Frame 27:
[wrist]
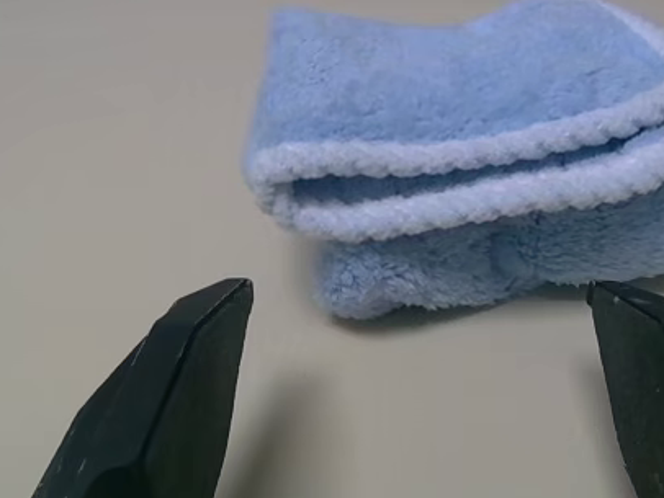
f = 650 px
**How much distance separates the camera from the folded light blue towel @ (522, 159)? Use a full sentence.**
The folded light blue towel @ (522, 159) appears at a camera distance of 0.139 m.

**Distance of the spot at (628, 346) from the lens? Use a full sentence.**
The distance between the lens and the spot at (628, 346) is 0.106 m.

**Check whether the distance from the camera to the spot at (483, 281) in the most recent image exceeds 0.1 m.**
Yes.

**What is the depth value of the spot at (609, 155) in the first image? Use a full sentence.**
Measured from the camera, the spot at (609, 155) in the first image is 0.139 m away.

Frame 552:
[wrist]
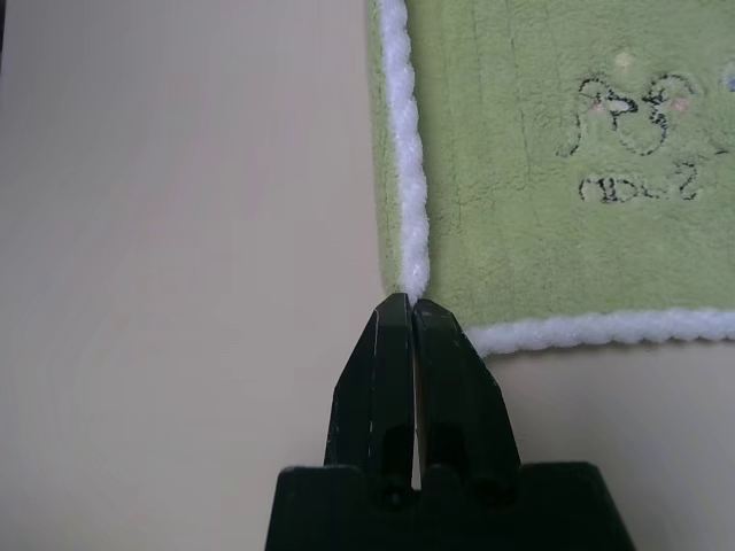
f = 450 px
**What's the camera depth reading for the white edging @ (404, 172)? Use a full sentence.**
The depth of the white edging @ (404, 172) is 0.131 m.

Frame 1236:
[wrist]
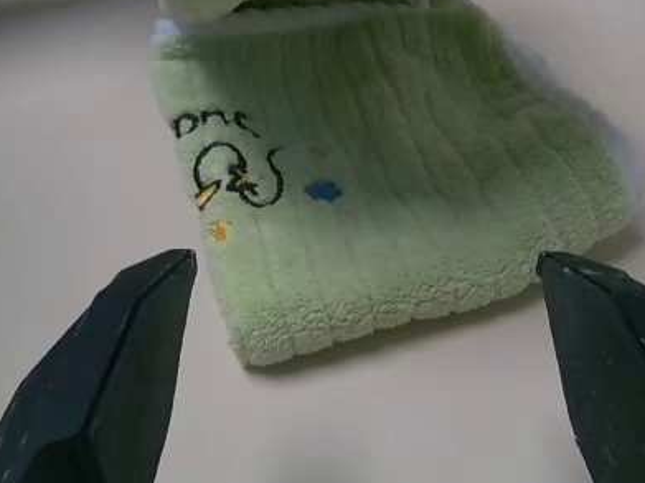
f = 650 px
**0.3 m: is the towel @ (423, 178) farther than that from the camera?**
No.

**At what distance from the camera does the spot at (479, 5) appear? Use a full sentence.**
The spot at (479, 5) is at a depth of 0.261 m.

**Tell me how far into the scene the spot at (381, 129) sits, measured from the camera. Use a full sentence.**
The distance between the lens and the spot at (381, 129) is 0.231 m.

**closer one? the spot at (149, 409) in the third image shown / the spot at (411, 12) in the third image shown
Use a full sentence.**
Looking at the spot at (149, 409) in the third image shown and the spot at (411, 12) in the third image shown, the camera sits closer to the spot at (149, 409) in the third image shown.

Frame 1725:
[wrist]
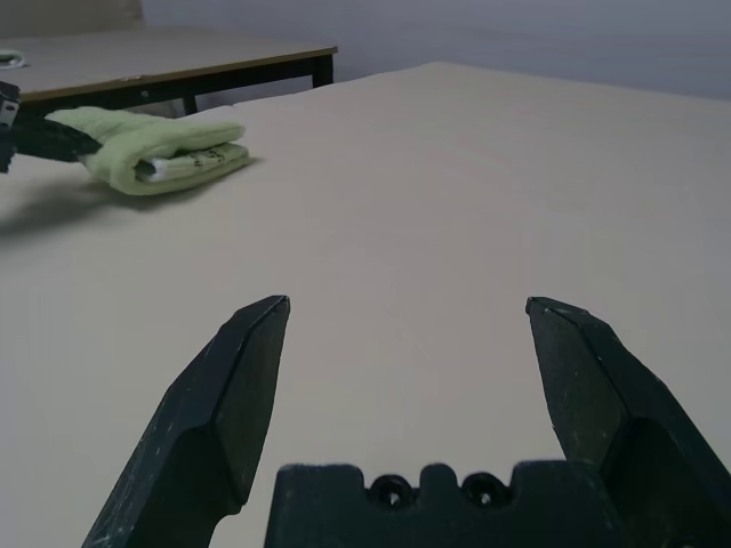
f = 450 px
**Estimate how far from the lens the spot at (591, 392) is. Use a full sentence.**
Measured from the camera, the spot at (591, 392) is 0.089 m away.

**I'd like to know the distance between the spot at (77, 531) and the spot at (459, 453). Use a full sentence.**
The 3D distance between the spot at (77, 531) and the spot at (459, 453) comes to 0.155 m.

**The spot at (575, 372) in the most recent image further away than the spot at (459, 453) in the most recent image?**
No.

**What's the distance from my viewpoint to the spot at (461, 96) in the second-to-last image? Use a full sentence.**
The z-distance from the camera to the spot at (461, 96) in the second-to-last image is 0.239 m.

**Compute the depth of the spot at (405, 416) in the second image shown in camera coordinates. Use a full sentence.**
Relative to the camera, the spot at (405, 416) in the second image shown sits at a depth of 0.081 m.

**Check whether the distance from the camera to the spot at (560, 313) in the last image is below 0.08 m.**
No.

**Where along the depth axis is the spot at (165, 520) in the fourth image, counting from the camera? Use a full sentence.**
The spot at (165, 520) in the fourth image sits 0.069 m from the camera.

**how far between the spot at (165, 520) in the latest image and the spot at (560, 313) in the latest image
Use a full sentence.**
Measured point to point, the spot at (165, 520) in the latest image and the spot at (560, 313) in the latest image are 0.090 m apart.

